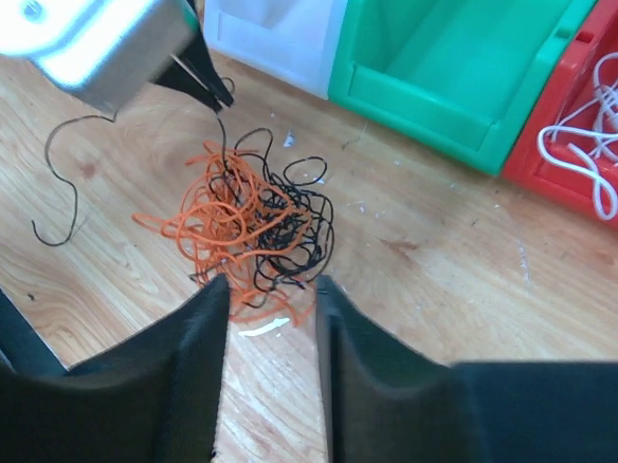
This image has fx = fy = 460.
(1) At what distance from the camera does the green rectangular bin located at x=453, y=39 appear? Round it.
Solution: approximately 13 inches
(2) How far does the hand have to reach forward to get level with the white bin located at x=294, y=10? Round it.
Solution: approximately 12 inches
(3) Based on this wrist cam shot, is the green rectangular bin located at x=453, y=39 left of where the TCP is now?
Solution: no
(4) Does the direction the gripper faces take it within 1 inch of the white bin located at x=294, y=10?
Solution: no
